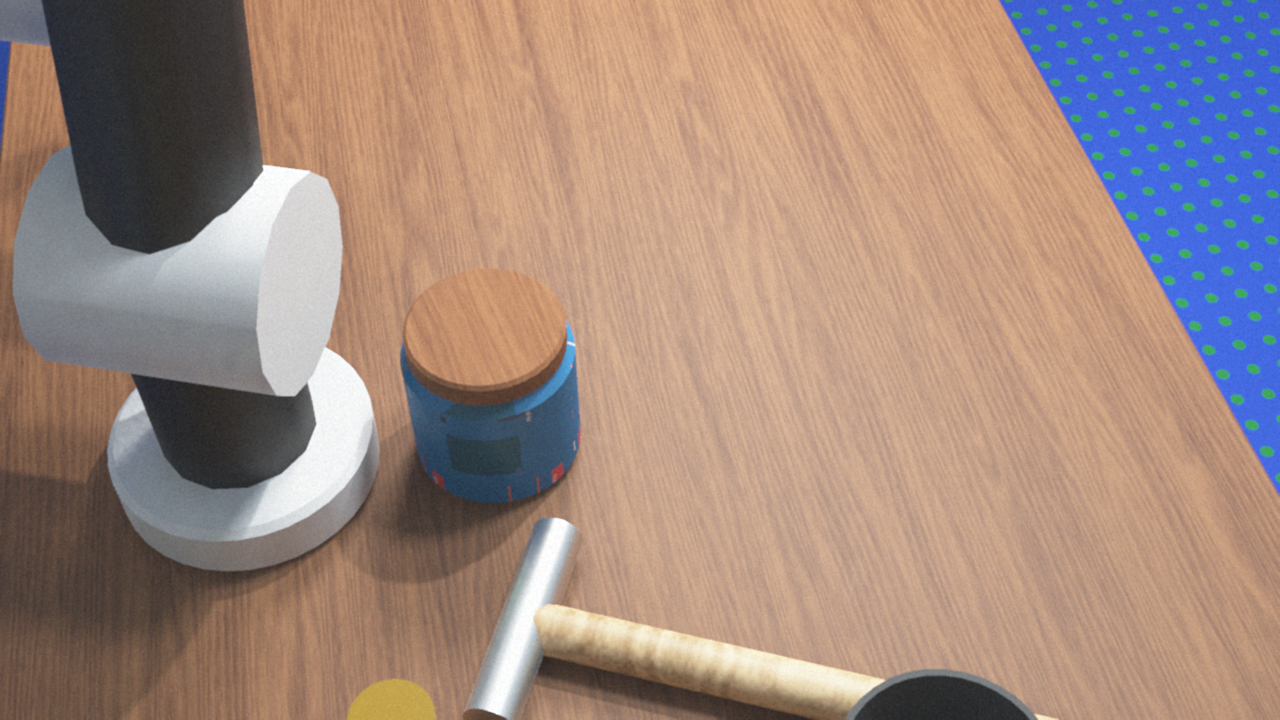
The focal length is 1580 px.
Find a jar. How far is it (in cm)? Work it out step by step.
Location: (491, 385)
Edge pixels: (470, 270), (516, 499)
Apparent size = √((516 − 470)² + (499 − 270)²) = 234 px
True size ≈ 12.2 cm
Depth = focal length × true size ÷ apparent size = 1580 × 12.2 ÷ 234 = 82.4 cm
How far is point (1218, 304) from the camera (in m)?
1.807
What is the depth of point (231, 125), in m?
0.672
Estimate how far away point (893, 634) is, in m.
0.783
